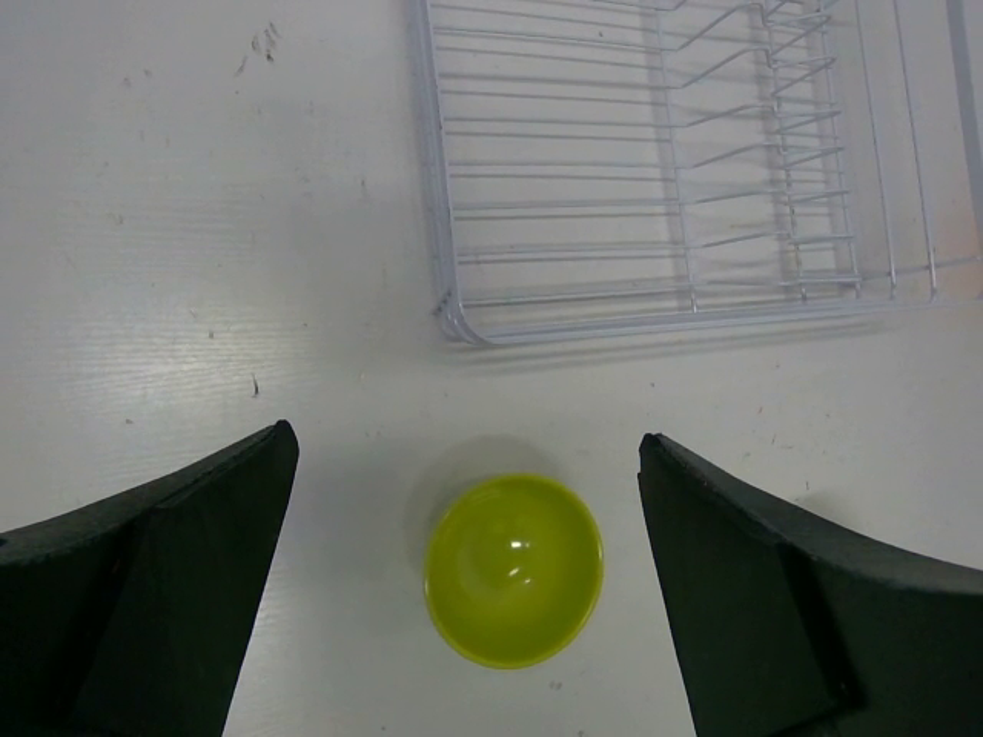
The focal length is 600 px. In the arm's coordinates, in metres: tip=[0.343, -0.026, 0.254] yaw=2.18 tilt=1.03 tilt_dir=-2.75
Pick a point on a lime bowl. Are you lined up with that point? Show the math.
Lime bowl: pixel (513, 571)
Going straight down, the gripper lands at: (351, 441)
Gap right in the image ≈ 0.104 m
Gap up in the image ≈ -0.083 m
Image right, in the arm's axes = (cos(yaw), sin(yaw)) = (cos(2.18), sin(2.18)) = (-0.572, 0.820)
Image up, in the arm's axes = (-sin(yaw), cos(yaw)) = (-0.820, -0.572)
Move = gap right × image right + gap up × image up = 0.104 × (-0.572, 0.820) + (-0.083) × (-0.820, -0.572) = (0.009, 0.133) m
Target = tip + move = (0.343, -0.026) + (0.009, 0.133) = (0.352, 0.107) m
Length of the move = √(0.009² + 0.133²) = 0.133 m
Lined up (within 0.02 m)? 0.133 ≥ 0.02, so no
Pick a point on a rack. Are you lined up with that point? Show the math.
Rack: pixel (684, 165)
Going straight down, the gripper lands at: (351, 441)
Gap right in the image ≈ 0.249 m
Gap up in the image ≈ 0.220 m
Image right, in the arm's axes = (cos(yaw), sin(yaw)) = (cos(2.18), sin(2.18)) = (-0.572, 0.820)
Image up, in the arm's axes = (-sin(yaw), cos(yaw)) = (-0.820, -0.572)
Move = gap right × image right + gap up × image up = 0.249 × (-0.572, 0.820) + 0.220 × (-0.820, -0.572) = (-0.323, 0.078) m
Target = tip + move = (0.343, -0.026) + (-0.323, 0.078) = (0.020, 0.052) m
Length of the move = √((-0.323)² + 0.078²) = 0.332 m
Lined up (within 0.02 m)? 0.332 ≥ 0.02, so no
